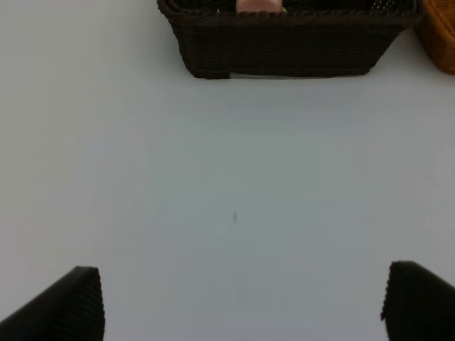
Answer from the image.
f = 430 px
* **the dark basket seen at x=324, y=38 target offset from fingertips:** 10.4 cm right / 2.4 cm up / 40.3 cm forward
